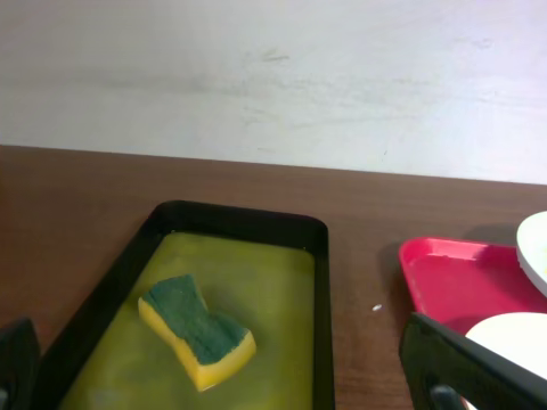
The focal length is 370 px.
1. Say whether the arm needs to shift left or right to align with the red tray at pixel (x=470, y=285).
Right.
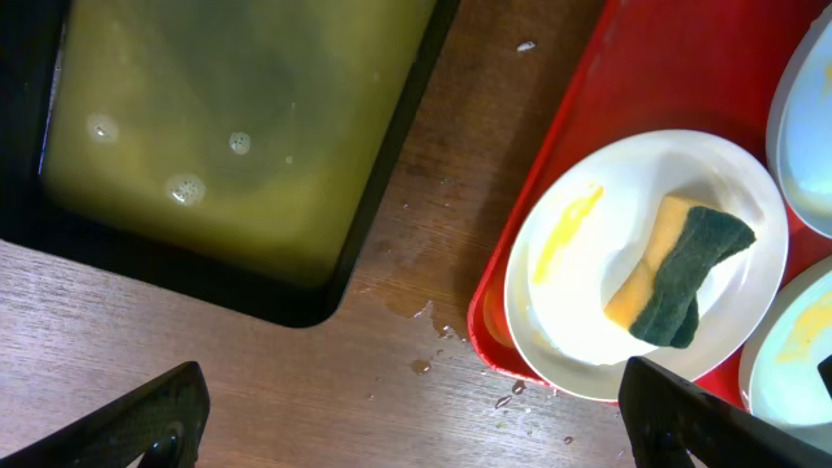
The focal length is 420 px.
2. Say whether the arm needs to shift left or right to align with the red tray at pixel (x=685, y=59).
Right.
